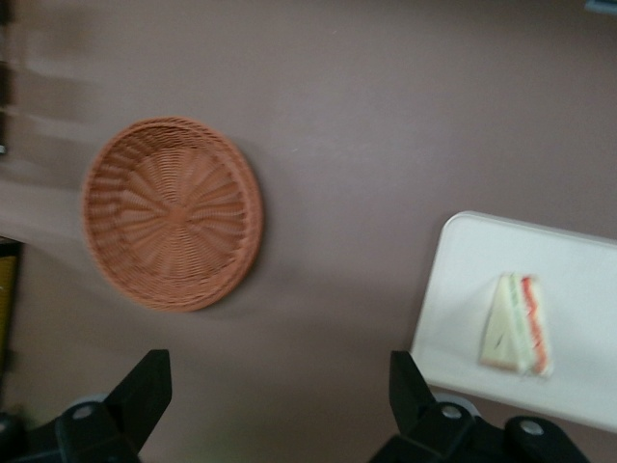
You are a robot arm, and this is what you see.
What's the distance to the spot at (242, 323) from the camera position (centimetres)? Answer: It's about 61.6 cm away.
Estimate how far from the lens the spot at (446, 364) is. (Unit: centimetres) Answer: Somewhere near 57.2 cm.
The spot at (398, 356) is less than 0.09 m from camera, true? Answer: No
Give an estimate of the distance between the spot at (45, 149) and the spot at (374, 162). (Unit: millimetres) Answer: Roughly 557 mm in a straight line.
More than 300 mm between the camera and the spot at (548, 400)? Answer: Yes
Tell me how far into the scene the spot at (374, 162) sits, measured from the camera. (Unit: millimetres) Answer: The depth is 563 mm.
